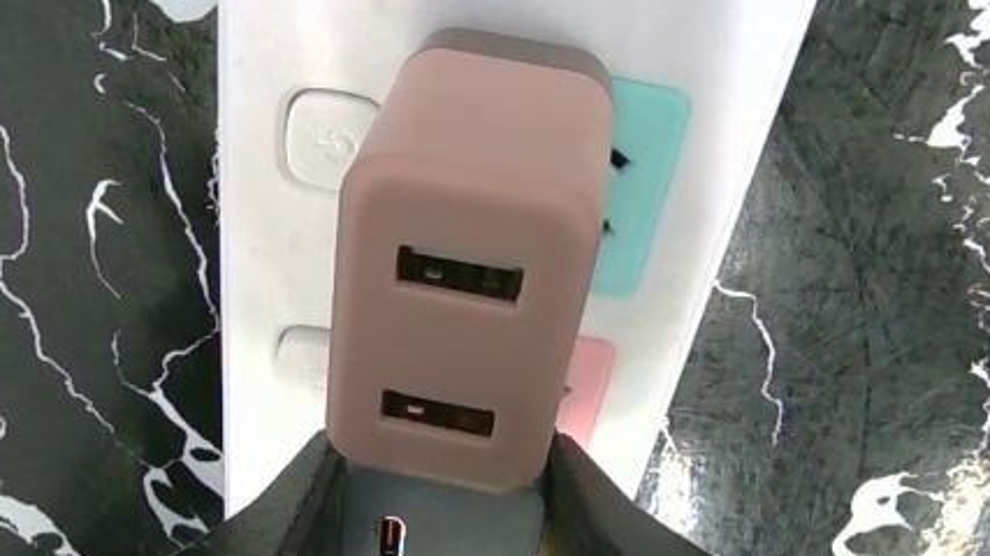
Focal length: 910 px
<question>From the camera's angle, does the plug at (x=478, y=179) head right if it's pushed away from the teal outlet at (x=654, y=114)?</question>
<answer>no</answer>
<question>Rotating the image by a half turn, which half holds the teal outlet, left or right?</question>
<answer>left</answer>
